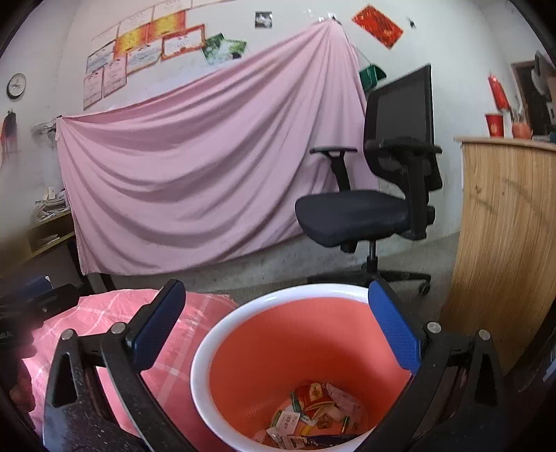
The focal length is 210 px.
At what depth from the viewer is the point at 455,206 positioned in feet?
3.79

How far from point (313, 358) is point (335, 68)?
1191 millimetres

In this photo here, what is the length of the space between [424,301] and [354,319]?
0.77 metres

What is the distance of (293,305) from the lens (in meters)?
0.32

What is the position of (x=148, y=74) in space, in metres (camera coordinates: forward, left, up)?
(0.837, 0.716, 0.834)

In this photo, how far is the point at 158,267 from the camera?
1021mm

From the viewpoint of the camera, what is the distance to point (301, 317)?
1.029 feet

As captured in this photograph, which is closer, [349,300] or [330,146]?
[349,300]

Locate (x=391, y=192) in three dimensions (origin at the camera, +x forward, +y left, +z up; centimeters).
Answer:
(98.8, -60.6, 15.1)

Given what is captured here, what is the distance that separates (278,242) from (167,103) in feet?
3.01

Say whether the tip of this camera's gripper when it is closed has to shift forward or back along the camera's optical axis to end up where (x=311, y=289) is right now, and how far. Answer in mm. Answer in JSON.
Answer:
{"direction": "forward", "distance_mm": 197}

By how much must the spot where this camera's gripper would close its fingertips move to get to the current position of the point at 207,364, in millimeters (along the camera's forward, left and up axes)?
(77, 82, -136)

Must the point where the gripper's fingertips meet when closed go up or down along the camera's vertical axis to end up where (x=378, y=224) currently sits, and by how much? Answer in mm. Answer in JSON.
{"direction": "up", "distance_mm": 30}

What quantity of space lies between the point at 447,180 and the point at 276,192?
121.3cm

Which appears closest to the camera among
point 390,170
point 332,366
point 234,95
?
point 332,366

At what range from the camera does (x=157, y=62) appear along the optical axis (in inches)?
32.39

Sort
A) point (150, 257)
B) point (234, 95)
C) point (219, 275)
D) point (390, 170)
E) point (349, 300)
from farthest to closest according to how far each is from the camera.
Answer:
point (219, 275) → point (150, 257) → point (234, 95) → point (390, 170) → point (349, 300)

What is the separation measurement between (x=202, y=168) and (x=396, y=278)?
1003 mm

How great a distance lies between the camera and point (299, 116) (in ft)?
3.06

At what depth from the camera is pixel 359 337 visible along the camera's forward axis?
27.0cm

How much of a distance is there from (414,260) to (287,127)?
41.15 inches

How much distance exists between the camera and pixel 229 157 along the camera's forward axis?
94.8 cm

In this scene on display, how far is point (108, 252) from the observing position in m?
0.95

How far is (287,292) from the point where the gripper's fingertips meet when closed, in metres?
0.21

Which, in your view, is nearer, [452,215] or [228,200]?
[228,200]

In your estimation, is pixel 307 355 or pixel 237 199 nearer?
pixel 307 355

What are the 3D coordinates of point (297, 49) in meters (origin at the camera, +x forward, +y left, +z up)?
(0.842, -0.118, 0.896)
